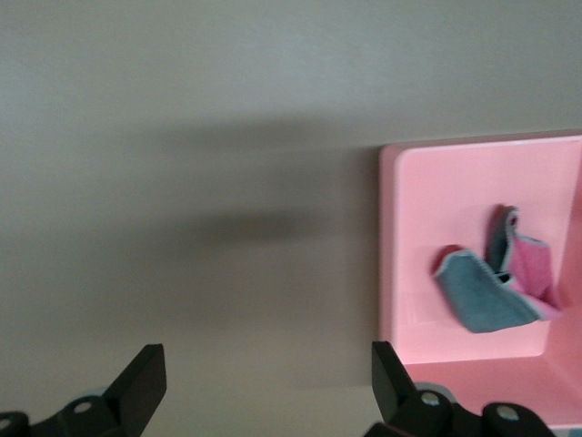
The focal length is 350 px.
From the hand's current position, the pink bin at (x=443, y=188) is to the right.
In the gripper frame, the vertical correction needed to align with the pink bin is 6.7 centimeters up.
The fingertips would come level with the pink bin after a forward move of 24.7 centimeters.
